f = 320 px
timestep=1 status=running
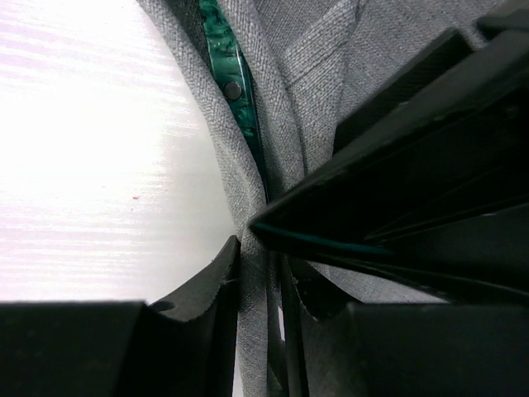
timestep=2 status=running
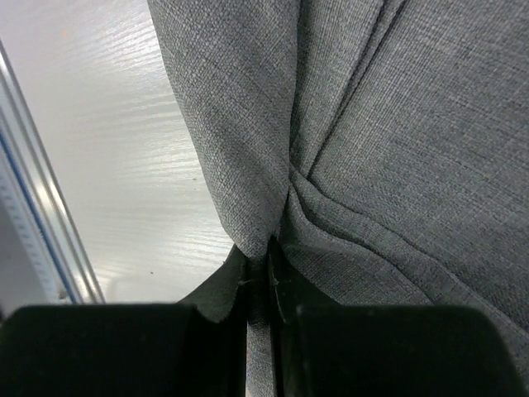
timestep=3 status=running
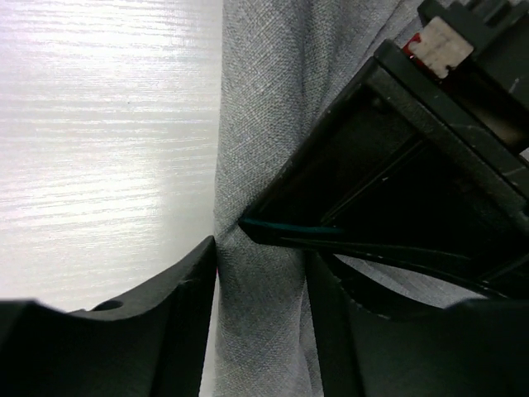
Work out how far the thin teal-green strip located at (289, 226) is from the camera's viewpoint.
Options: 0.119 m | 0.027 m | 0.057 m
0.119 m

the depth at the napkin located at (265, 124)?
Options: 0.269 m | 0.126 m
0.126 m

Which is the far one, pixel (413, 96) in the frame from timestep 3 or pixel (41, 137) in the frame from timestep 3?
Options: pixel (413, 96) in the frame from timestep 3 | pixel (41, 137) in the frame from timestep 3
pixel (41, 137) in the frame from timestep 3

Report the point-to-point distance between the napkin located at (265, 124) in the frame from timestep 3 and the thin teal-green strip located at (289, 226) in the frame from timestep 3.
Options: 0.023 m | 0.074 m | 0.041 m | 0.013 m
0.041 m

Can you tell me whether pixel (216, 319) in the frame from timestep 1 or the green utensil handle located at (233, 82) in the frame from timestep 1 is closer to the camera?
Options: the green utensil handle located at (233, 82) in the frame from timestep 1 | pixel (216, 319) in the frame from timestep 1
pixel (216, 319) in the frame from timestep 1

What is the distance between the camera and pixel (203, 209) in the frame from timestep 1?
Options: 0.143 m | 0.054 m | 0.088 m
0.143 m

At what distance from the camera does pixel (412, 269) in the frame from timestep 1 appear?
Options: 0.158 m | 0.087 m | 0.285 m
0.087 m

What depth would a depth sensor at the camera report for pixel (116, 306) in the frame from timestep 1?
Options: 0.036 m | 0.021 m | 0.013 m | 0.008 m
0.036 m

